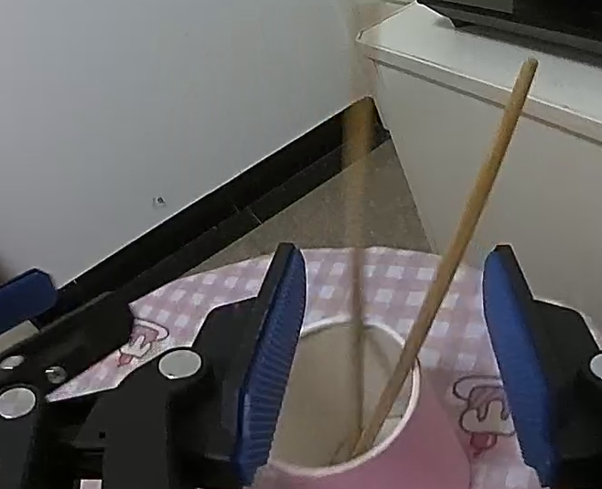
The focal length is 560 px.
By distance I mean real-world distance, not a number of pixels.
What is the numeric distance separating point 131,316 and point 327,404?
5.17 inches

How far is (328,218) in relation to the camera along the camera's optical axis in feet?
5.426

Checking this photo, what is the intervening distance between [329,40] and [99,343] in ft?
5.533

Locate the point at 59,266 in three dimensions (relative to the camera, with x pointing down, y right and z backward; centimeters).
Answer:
(10.1, -77.7, -171.2)

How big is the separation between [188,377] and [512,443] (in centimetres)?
25.4

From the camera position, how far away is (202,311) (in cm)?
47.0

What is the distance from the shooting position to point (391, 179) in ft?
5.517

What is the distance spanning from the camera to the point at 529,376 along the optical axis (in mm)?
87

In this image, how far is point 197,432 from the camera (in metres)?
0.081

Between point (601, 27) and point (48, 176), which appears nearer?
point (601, 27)

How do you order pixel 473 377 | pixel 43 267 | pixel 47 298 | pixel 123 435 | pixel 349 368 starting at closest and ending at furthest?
pixel 123 435 → pixel 47 298 → pixel 349 368 → pixel 473 377 → pixel 43 267

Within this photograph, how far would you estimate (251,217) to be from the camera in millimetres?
1808

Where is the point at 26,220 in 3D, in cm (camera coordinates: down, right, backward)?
(-3.3, -83.9, -159.3)

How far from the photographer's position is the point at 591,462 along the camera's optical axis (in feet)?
0.225

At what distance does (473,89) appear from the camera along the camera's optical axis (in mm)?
456

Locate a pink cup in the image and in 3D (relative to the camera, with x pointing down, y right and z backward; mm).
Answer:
(385, 448), at (78, 29, -203)

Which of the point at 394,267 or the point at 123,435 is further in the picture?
the point at 394,267

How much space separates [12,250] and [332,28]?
4.070ft
